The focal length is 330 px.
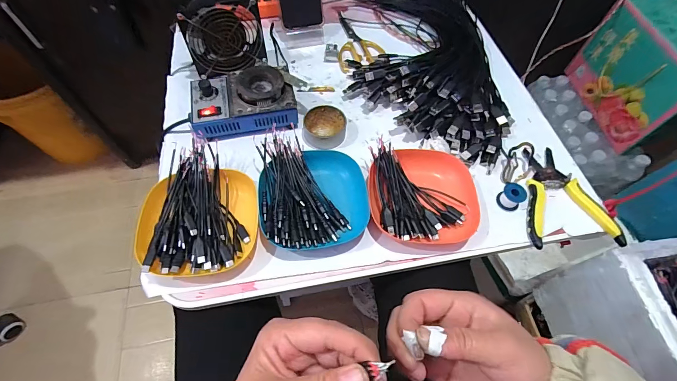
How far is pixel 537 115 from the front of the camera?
0.54 meters

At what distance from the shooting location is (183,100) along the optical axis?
52.8 centimetres

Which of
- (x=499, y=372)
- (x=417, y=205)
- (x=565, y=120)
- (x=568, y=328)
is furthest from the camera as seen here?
(x=565, y=120)

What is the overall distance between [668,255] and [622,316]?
3.94 inches

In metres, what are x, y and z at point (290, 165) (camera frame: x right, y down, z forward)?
(-0.064, -0.034, 0.439)

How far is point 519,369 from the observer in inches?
8.58

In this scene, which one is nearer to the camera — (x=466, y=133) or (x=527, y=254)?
(x=466, y=133)

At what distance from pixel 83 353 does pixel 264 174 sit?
82.4 cm

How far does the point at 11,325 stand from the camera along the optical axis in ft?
2.62

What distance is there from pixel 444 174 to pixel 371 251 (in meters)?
0.15

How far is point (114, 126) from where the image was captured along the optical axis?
91.1cm

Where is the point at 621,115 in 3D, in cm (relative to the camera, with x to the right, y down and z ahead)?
(71.5, -19.0, 83.7)

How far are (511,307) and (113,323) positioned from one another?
95.0cm

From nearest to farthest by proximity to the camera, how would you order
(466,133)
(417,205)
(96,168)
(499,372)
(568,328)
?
(499,372), (417,205), (466,133), (568,328), (96,168)

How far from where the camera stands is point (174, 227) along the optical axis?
39.5 centimetres

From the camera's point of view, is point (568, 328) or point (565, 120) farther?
point (565, 120)

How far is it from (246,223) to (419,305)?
259mm

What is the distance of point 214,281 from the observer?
0.39 metres

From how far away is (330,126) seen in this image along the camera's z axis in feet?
1.68

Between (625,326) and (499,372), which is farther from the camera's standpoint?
(625,326)

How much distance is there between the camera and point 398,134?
1.685 feet

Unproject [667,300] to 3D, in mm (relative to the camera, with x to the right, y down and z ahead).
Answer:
(421, 141, 424)

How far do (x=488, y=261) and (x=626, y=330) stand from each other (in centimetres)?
29.0
